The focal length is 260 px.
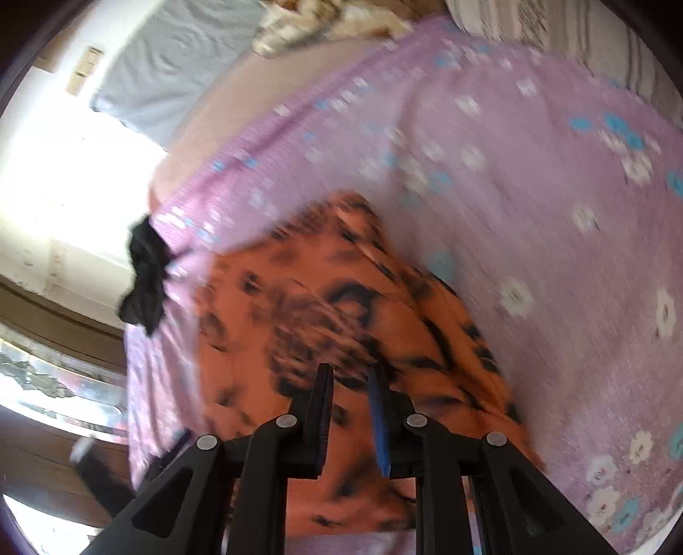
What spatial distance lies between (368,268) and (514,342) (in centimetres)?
8.4

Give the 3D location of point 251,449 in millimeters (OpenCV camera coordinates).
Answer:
(-26, 41, 62)

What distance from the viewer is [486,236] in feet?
0.455

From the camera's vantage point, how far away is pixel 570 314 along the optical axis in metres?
0.095

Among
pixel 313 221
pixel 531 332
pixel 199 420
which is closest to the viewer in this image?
pixel 531 332

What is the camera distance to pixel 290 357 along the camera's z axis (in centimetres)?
13.3

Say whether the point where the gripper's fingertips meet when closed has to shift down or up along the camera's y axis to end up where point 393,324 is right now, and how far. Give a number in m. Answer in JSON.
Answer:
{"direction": "up", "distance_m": 0.026}

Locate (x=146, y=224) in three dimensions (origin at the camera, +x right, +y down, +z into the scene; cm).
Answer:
(-52.8, -20.2, 52.5)

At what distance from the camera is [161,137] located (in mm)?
441

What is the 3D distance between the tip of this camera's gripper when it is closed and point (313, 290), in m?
0.046

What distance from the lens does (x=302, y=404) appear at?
9.0 centimetres

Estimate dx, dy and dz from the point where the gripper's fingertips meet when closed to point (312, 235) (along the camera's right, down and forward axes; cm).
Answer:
(-2.2, -7.7, 3.2)

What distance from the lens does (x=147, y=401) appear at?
436 millimetres

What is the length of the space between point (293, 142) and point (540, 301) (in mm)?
407

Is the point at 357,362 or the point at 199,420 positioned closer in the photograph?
the point at 357,362

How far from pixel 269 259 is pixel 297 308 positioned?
0.182ft

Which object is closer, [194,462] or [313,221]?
[194,462]

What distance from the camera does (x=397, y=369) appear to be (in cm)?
10.4

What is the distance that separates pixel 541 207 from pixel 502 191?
30mm

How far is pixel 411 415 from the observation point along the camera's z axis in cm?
7.6

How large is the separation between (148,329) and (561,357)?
0.729m

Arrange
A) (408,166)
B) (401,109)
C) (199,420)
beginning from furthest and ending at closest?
(199,420)
(401,109)
(408,166)

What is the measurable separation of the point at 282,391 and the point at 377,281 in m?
0.075

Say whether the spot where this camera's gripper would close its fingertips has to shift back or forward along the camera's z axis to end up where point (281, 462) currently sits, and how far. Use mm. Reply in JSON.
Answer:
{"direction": "back", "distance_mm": 68}

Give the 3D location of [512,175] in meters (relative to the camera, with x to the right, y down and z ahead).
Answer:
(0.112, -0.084, 0.135)

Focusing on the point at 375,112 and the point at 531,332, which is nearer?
the point at 531,332

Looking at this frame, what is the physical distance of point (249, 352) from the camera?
15.1 centimetres
